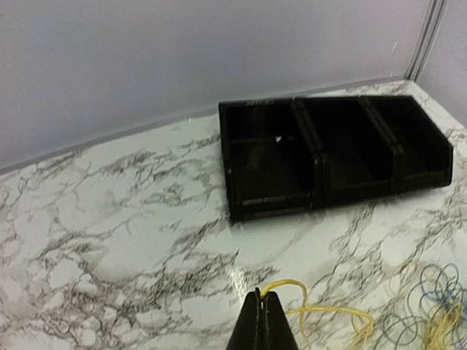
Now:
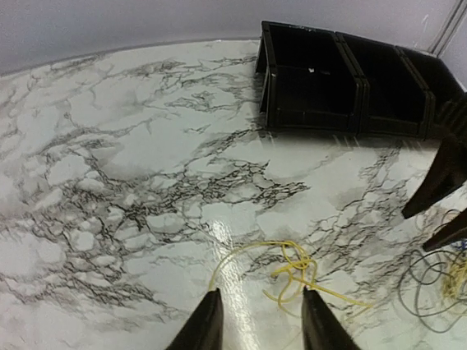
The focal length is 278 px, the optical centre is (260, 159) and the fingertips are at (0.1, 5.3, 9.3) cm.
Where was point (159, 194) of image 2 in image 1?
[144, 292]
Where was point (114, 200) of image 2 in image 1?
[107, 301]
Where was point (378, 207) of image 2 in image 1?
[350, 277]
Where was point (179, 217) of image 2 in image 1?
[163, 312]
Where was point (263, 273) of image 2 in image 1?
out of view
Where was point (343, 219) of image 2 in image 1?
[314, 297]
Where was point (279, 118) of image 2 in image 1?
[240, 210]
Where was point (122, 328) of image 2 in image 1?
out of view
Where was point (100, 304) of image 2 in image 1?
out of view
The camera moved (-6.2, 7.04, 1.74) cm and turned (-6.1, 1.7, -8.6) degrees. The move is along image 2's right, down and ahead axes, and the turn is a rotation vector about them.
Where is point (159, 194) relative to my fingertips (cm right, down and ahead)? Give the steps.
Same point in image 1: (144, 292)
Lens distortion: too large to triangulate
Depth ≈ 28.4 cm
Right of the camera ≈ -10.8 cm
Down from the camera ≈ 3.8 cm
Offset = (right, down, depth) - fingertips = (-10.8, 3.8, 28.4) - (0.1, 5.3, 9.3) = (-10.9, -1.5, 19.1) cm
Between the fingers? no
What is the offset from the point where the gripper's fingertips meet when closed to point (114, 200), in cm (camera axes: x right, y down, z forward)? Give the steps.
Same point in image 1: (107, 301)
Lens distortion: too large to triangulate
Depth ≈ 27.0 cm
Right of the camera ≈ -15.7 cm
Down from the camera ≈ 4.5 cm
Offset = (right, down, depth) - fingertips = (-15.7, 4.5, 27.0) - (0.1, 5.3, 9.3) = (-15.8, -0.8, 17.7) cm
Between the fingers? no
